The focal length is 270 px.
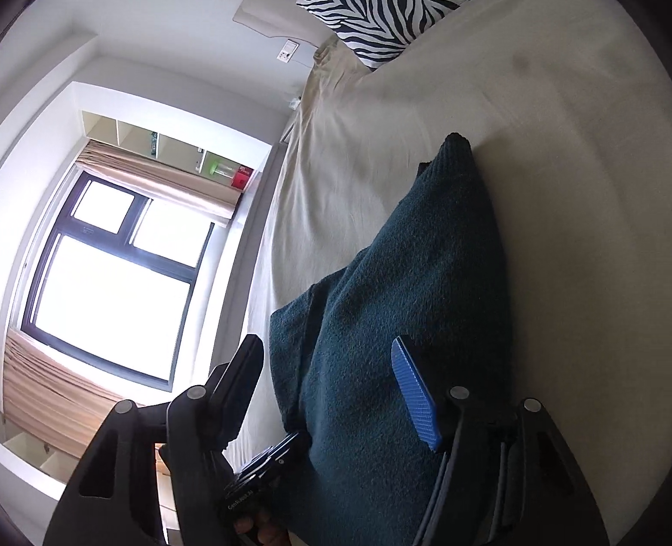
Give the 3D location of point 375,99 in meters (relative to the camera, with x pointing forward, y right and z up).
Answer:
(0.341, 0.062, 0.263)

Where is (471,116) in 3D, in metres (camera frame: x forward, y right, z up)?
(0.173, 0.114, 0.130)

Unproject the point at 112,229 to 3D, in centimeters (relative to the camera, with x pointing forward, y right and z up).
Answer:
(159.9, -183.6, 36.1)

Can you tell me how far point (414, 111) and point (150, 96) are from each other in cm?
182.6

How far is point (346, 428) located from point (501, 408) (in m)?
0.106

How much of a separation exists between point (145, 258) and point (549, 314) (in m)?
2.340

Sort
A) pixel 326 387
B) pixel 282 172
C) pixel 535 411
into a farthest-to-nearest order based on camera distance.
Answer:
pixel 282 172, pixel 326 387, pixel 535 411

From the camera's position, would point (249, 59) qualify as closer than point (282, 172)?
No

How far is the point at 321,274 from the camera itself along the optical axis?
0.988 ft

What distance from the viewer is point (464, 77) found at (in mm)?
189

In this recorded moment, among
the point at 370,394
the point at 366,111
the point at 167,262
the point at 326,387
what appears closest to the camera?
the point at 370,394

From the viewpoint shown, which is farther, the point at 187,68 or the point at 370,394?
the point at 187,68

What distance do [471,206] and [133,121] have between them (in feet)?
7.017

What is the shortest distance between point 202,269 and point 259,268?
171.7 cm

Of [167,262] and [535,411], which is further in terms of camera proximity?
[167,262]

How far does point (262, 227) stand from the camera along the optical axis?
1.372 m

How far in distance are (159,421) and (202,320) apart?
80.02 inches

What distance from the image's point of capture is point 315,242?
34.2 cm

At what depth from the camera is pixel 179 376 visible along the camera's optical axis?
5.485 ft

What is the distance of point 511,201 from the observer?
5.15 inches

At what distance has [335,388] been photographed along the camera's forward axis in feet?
0.536

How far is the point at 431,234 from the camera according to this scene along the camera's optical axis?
0.156 m

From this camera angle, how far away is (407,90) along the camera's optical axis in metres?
0.272
